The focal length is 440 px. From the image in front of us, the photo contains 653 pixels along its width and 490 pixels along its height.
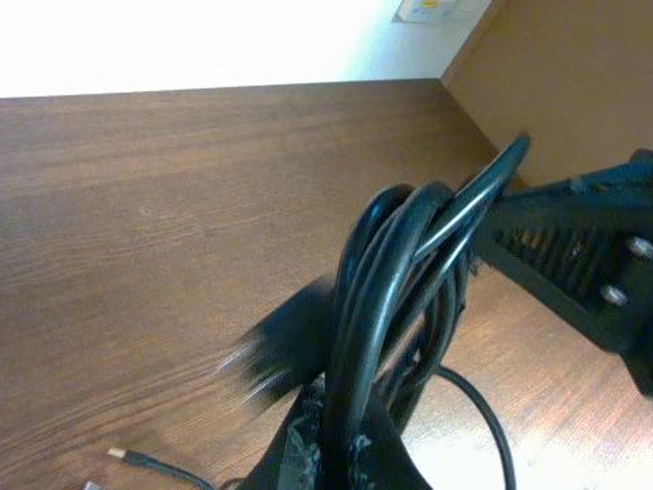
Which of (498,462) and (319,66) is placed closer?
(498,462)

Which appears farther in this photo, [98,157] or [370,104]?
[370,104]

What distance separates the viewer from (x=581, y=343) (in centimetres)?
68.0

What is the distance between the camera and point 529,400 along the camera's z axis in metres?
0.580

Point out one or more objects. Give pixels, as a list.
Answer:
- glossy black cords [380, 294]

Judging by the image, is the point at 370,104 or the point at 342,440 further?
the point at 370,104

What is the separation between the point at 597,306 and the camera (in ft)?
0.536

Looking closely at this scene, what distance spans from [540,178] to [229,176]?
0.620 m

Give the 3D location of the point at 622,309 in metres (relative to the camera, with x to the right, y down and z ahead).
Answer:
(0.111, 0.024, 0.159)

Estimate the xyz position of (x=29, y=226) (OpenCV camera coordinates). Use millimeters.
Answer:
(-304, -19, 464)

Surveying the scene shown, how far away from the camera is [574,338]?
681mm

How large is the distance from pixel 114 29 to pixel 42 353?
1.240 ft

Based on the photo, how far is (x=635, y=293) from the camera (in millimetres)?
155

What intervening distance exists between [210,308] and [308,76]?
0.469 meters

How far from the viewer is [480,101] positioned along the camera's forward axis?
93.0cm

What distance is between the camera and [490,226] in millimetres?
173

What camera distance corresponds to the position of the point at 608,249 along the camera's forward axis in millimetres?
155
